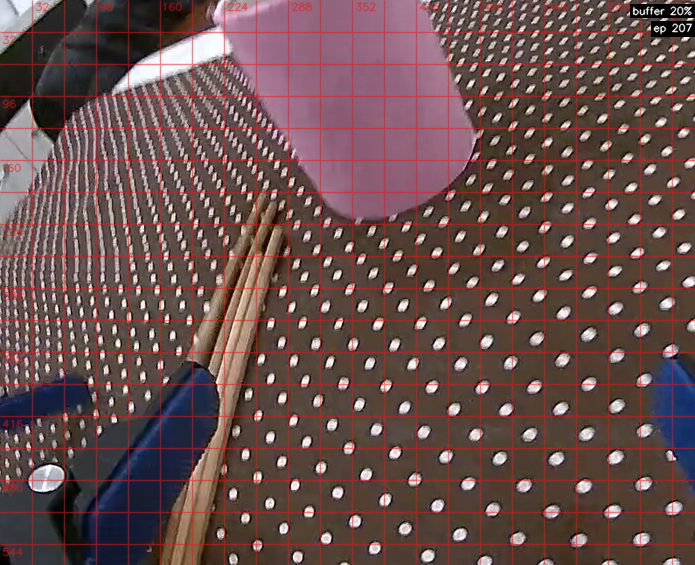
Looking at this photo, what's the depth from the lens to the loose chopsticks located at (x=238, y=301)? around 9.9 in
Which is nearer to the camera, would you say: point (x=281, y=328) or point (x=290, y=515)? point (x=290, y=515)
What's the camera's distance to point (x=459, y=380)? around 6.9 in
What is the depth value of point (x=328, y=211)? around 10.3 in
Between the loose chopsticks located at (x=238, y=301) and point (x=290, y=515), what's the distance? around 4.3 in
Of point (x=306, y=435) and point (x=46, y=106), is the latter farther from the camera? yes
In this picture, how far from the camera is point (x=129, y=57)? around 27.6 in
